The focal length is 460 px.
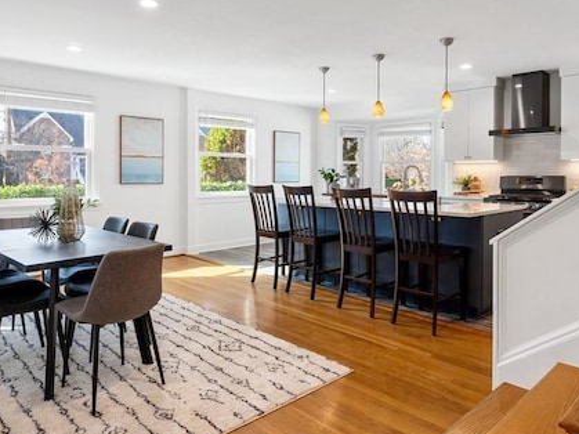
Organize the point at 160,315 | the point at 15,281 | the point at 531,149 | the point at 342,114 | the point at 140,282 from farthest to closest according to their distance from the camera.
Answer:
the point at 342,114 → the point at 531,149 → the point at 160,315 → the point at 15,281 → the point at 140,282

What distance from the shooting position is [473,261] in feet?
12.3

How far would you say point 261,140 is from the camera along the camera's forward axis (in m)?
7.54

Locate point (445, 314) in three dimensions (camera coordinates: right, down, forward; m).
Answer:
(1.32, 0.82, 3.92)

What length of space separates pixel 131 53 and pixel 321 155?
440 centimetres

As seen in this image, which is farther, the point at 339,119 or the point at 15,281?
the point at 339,119

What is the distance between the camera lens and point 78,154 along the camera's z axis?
5.62 meters

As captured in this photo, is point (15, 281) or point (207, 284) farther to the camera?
point (207, 284)

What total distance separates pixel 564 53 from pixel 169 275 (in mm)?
4922

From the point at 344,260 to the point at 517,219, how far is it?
1638 mm

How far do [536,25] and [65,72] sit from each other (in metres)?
4.97

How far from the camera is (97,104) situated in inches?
224

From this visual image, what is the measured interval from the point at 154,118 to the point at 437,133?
4442 millimetres

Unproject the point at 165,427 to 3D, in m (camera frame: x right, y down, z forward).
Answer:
(-0.58, 0.99, 2.23)

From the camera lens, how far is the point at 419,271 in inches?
156

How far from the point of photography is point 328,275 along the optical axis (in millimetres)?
4842

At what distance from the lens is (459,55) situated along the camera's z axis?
15.4 feet

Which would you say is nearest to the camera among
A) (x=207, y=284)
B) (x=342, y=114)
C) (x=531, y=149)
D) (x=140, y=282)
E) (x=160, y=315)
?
(x=140, y=282)

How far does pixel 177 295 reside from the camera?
4562 millimetres

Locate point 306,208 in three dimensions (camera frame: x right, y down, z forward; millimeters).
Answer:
(172, -96, 4725)

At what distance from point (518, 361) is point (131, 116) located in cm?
539

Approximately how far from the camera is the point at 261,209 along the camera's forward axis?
15.8 feet
